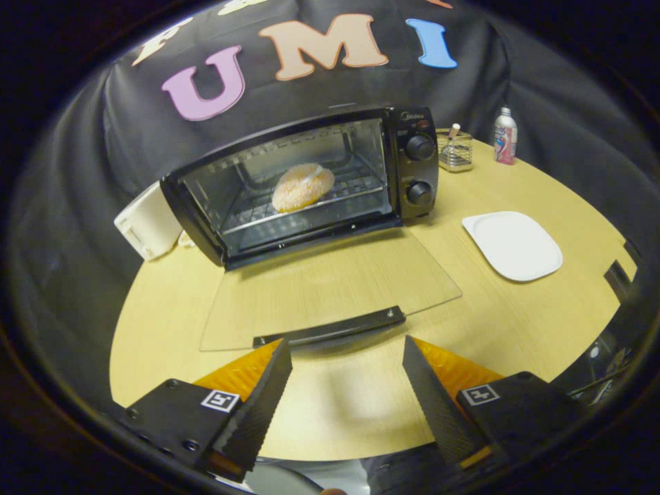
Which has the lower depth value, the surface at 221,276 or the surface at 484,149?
Looking at the surface at 221,276 and the surface at 484,149, the camera sits closer to the surface at 221,276.
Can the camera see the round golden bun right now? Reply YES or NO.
YES
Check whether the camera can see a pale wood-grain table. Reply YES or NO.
YES
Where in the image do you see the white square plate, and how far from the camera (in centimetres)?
512,245, 25.0 centimeters
